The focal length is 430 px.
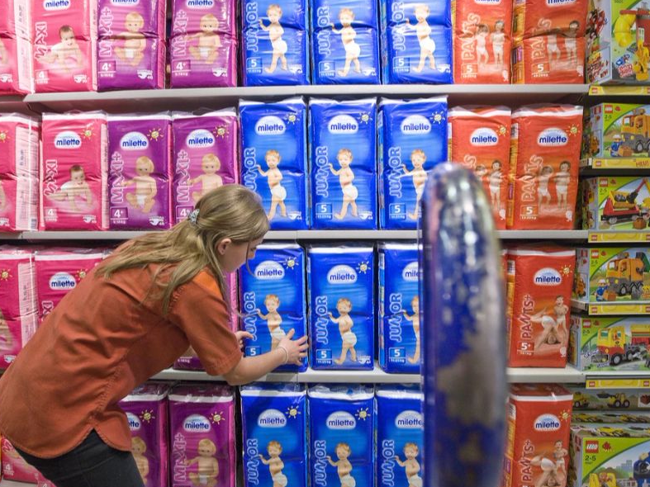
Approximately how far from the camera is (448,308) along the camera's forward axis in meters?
0.49

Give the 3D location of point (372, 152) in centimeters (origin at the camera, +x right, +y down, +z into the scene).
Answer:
(20, -38, 180)

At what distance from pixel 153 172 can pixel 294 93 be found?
69cm

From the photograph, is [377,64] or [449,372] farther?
[377,64]

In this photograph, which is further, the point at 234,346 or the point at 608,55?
the point at 608,55

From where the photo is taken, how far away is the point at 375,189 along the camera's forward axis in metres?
1.82

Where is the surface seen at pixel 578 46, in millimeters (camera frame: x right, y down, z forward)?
(1061, -826, 1849)

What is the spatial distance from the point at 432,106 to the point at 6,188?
1.85 m

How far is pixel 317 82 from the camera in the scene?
5.94 feet

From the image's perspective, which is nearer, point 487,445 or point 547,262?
point 487,445

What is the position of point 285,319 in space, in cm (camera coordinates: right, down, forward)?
(-17, 32, 179)

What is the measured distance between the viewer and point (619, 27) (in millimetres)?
1809

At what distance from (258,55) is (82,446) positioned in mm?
1549

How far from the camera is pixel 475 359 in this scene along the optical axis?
1.56ft

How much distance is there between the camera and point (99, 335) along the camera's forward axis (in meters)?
1.17

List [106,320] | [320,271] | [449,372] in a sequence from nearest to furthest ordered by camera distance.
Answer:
[449,372] < [106,320] < [320,271]

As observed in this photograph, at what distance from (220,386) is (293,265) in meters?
0.65

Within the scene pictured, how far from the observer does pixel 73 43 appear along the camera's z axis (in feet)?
6.01

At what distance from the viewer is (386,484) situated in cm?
180

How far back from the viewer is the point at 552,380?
1841 mm

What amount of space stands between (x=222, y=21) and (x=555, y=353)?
2.00 m

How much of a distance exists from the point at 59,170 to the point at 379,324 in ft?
5.08

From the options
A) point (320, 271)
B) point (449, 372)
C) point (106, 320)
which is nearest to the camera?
point (449, 372)
